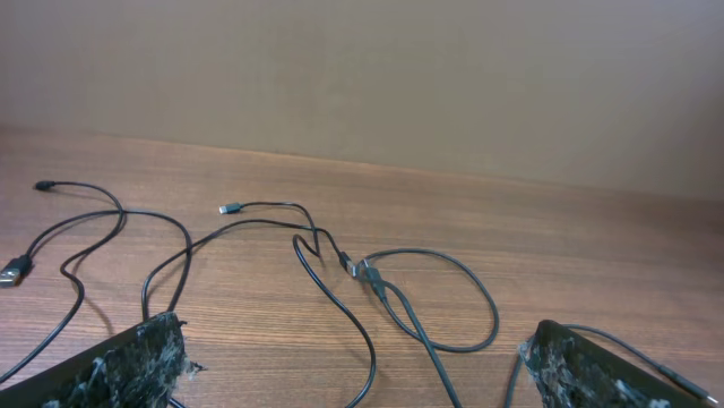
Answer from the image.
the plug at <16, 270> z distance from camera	0.308 m.
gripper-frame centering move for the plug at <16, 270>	0.293 m to the left, 0.112 m down.
